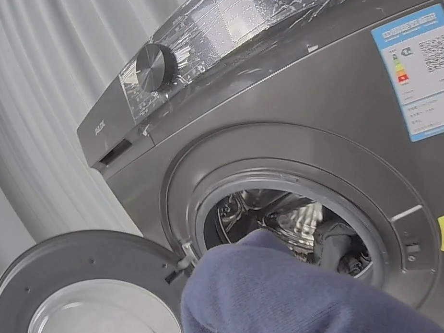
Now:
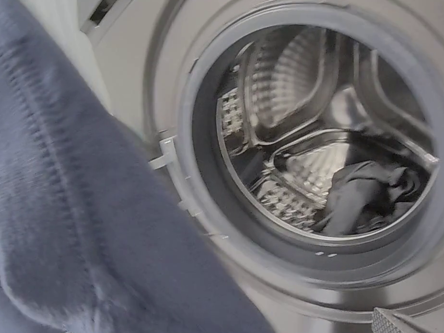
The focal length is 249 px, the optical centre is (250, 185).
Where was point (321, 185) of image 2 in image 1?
[308, 231]
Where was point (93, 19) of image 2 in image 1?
[103, 162]
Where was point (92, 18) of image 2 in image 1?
[102, 161]
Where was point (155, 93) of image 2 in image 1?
[170, 217]
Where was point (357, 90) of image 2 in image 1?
hidden
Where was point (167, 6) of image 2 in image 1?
[168, 167]
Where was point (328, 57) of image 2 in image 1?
hidden
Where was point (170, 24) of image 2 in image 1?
[173, 176]
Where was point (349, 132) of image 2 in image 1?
hidden
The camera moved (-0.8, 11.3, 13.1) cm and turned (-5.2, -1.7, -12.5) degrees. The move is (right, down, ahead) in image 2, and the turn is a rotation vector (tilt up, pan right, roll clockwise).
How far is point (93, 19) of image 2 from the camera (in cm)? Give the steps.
Match in image 1: (103, 162)
Lens distortion: too large to triangulate
Depth by eye ≈ 29.8 cm
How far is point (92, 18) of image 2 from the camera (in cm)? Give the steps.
Match in image 1: (102, 161)
Lens distortion: too large to triangulate
Depth by eye ≈ 29.5 cm
